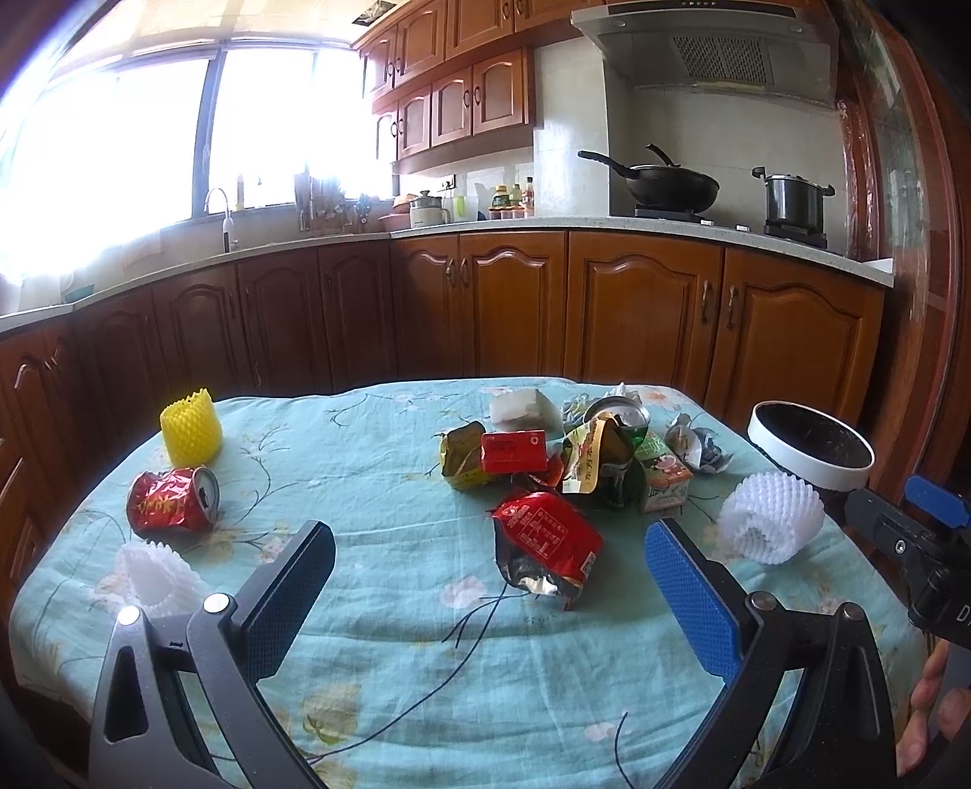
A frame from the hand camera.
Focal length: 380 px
1. If you covered the half of the photo that does show the wok, which half would stay visible, right or left?
left
2. Suppose the wok gets flicked horizontally so it crosses the whole picture before leaving. Does it go left or right?
left
